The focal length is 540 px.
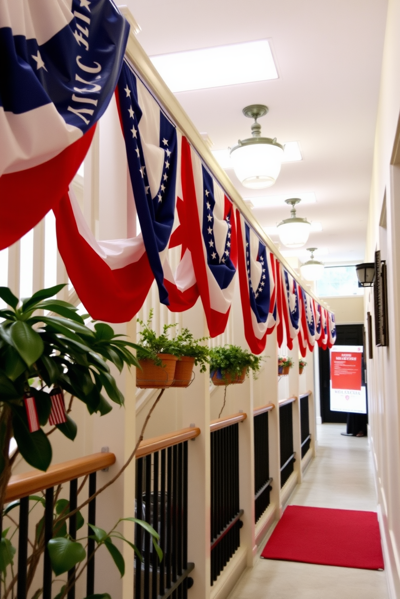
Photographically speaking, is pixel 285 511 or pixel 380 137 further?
pixel 285 511

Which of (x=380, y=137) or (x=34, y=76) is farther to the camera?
(x=380, y=137)

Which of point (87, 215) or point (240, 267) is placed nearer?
point (87, 215)

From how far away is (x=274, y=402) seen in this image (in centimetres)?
534

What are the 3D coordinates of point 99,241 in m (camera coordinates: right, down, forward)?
(-0.31, -0.18, 1.67)

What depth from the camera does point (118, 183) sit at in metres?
1.89

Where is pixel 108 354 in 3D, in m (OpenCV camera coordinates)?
(-0.20, 0.12, 1.20)

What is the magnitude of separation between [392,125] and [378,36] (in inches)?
37.2

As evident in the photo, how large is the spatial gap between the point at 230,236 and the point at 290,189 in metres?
3.59

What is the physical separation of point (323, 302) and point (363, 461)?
2.74m

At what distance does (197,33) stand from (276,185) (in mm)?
2951

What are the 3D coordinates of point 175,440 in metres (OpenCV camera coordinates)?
(-0.12, 0.66, 2.55)

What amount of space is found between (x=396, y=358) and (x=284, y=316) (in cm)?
218

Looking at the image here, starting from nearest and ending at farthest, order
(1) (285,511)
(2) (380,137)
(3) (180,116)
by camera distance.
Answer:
(3) (180,116) < (2) (380,137) < (1) (285,511)

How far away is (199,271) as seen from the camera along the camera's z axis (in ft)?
7.86

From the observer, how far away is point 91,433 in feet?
9.77

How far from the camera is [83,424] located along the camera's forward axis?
116 inches

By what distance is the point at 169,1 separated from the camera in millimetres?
3053

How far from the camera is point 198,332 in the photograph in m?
3.01

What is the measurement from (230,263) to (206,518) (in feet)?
4.43

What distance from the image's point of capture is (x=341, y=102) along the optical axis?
4270 millimetres

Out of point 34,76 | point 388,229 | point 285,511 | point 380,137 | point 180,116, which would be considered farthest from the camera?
point 285,511

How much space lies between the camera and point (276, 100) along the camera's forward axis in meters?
4.21
